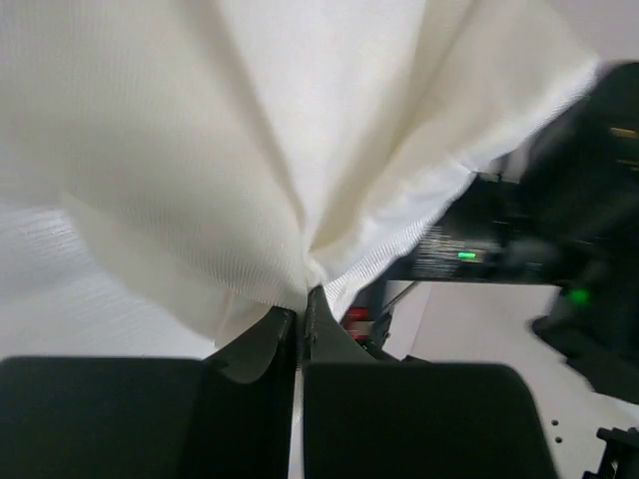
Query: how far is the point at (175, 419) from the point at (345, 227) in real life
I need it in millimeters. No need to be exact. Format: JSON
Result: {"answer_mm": 148}
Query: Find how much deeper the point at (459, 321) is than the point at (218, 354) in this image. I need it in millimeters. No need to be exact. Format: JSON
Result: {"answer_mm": 727}
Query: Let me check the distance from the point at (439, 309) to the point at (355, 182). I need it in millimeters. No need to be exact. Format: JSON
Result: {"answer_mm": 715}
